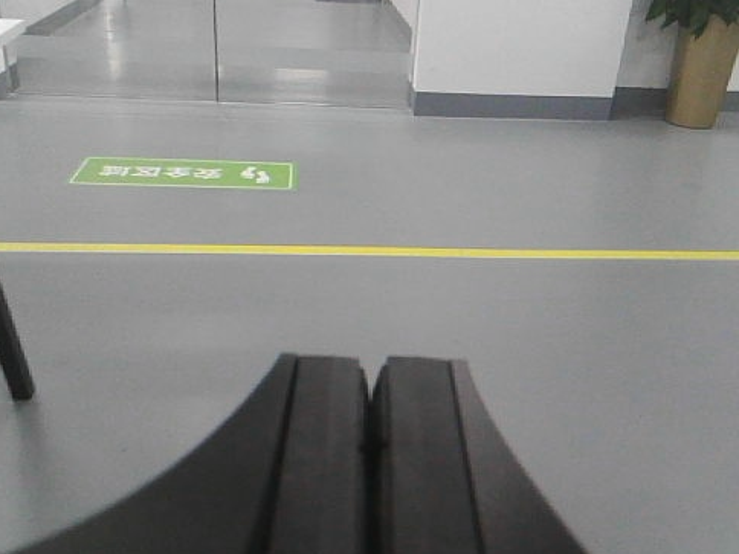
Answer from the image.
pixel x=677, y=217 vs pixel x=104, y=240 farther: pixel x=677, y=217
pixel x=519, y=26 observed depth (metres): 3.31
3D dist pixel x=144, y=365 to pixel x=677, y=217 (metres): 1.90
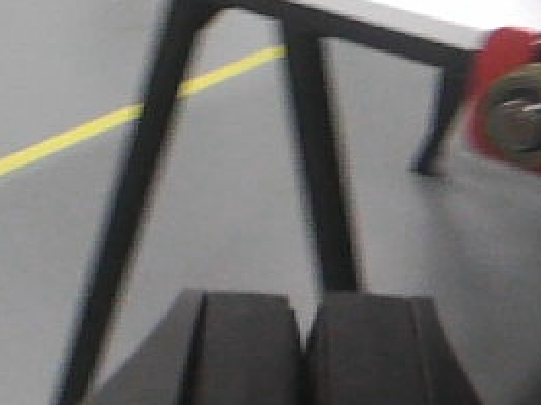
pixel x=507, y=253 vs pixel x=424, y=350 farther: pixel x=507, y=253
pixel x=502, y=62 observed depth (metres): 0.74
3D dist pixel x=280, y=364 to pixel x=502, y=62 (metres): 0.66
